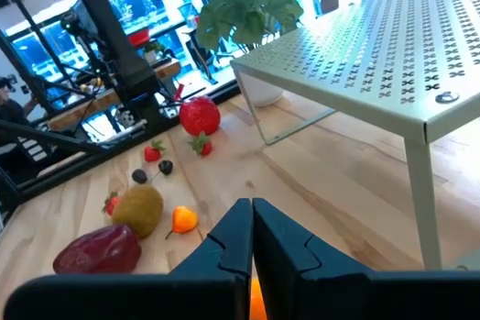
Would a student be correct in claiming the camera is closer to the small orange fruit near (186, 218) than to the dark round fruit near (139, 174)?
Answer: yes
Laying a cloth over one half of the frame, right or left, which half leaves the dark round fruit near (139, 174) uncovered?
Answer: right
